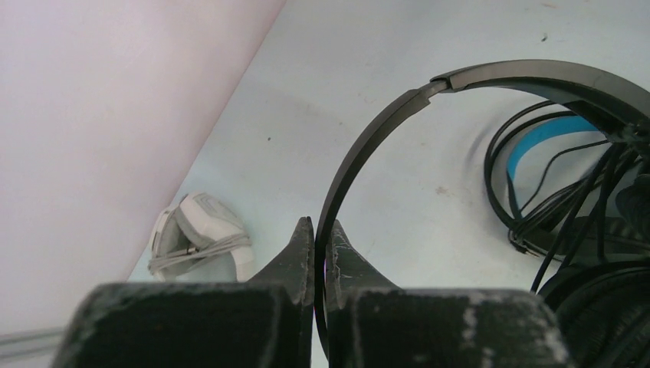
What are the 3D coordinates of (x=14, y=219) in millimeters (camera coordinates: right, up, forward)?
(-446, -50, 464)

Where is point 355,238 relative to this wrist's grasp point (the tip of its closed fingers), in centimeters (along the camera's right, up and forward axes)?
(4.2, -5.9, 32.3)

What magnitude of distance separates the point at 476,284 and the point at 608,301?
29.0 cm

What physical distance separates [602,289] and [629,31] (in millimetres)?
425

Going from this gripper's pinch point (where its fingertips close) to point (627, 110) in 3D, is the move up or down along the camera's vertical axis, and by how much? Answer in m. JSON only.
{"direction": "up", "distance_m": 0.041}

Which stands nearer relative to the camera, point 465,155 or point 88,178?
point 465,155

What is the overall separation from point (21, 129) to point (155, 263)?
0.25 m

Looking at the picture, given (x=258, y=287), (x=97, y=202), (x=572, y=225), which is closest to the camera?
(x=258, y=287)

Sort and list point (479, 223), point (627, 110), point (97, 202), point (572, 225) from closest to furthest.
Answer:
1. point (627, 110)
2. point (572, 225)
3. point (479, 223)
4. point (97, 202)

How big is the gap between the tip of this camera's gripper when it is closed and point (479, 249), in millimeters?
323

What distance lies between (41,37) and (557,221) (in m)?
0.63

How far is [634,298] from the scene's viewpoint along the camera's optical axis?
122 millimetres

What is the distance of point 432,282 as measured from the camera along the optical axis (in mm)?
417

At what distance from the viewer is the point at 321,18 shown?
23.28 inches

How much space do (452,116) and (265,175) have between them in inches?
12.20

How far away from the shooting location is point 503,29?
45.1 cm

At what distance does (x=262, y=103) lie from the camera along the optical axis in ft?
1.99

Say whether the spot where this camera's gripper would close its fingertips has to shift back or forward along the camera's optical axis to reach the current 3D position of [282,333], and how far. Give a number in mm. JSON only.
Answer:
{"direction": "back", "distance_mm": 112}

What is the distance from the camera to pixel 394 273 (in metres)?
0.44

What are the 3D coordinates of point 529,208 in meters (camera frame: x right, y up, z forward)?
(0.241, -0.029, 0.390)

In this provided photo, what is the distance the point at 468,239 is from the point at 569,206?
4.43 inches

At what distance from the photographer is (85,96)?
1.512 ft

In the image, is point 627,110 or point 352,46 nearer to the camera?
point 627,110

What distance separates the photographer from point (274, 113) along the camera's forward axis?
0.59 meters

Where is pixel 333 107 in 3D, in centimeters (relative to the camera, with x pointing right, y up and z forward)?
(1.0, 12.5, 53.7)

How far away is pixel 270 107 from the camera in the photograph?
1.949 ft

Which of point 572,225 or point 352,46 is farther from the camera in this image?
point 352,46
